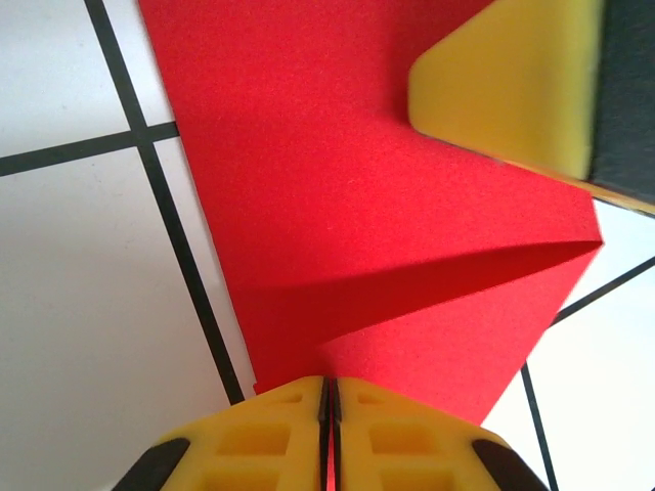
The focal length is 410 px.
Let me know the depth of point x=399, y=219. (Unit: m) around 0.125 m
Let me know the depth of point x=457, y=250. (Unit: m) around 0.131 m
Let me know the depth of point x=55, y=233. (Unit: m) around 0.093 m
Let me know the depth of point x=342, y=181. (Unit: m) around 0.119 m
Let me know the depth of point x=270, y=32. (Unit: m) around 0.109 m
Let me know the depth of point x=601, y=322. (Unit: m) around 0.168 m
